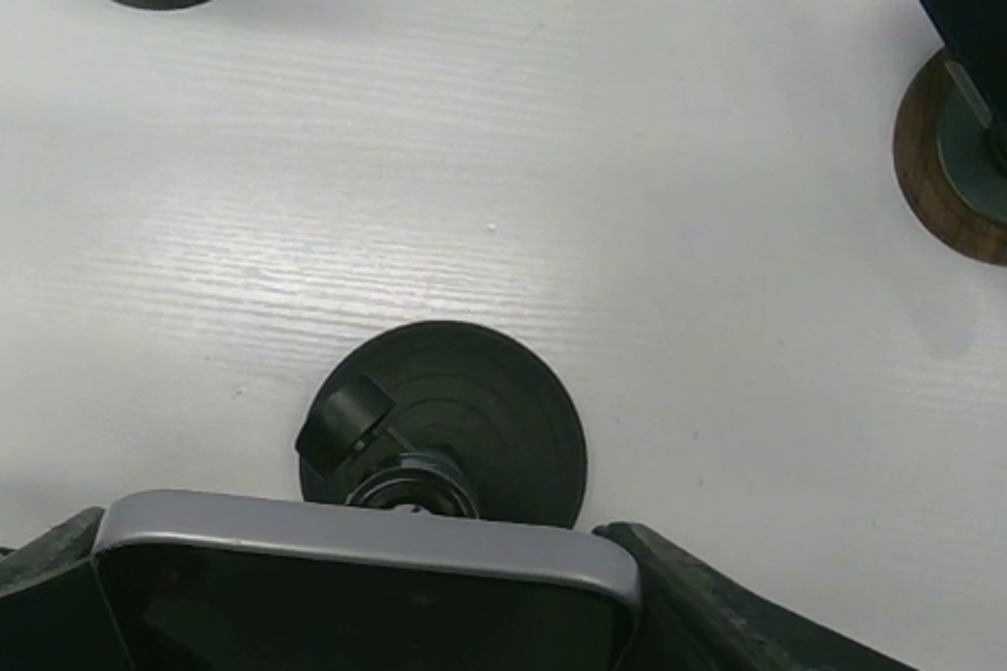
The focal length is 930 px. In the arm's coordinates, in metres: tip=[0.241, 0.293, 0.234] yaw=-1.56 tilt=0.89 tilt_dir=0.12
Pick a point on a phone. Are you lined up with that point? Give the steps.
Phone: at (377, 652)
Where the gripper would land, going straight down: (364, 538)
Gap right in the image ~ 0.006 m
Gap up in the image ~ -0.012 m
Image right, in the arm's axes = (cos(yaw), sin(yaw)) = (cos(-1.56), sin(-1.56)) = (0.011, -1.000)
Image up, in the arm's axes = (-sin(yaw), cos(yaw)) = (1.000, 0.011)
Move = gap right * image right + gap up * image up = 0.006 * (0.011, -1.000) + (-0.012) * (1.000, 0.011) = (-0.012, -0.006) m
Target = tip + move = (0.241, 0.293) + (-0.012, -0.006) = (0.229, 0.287) m
Length of the move = sqrt((-0.012)**2 + (-0.006)**2) = 0.013 m
Lined up (within 0.02 m)? 0.013 < 0.02, so yes
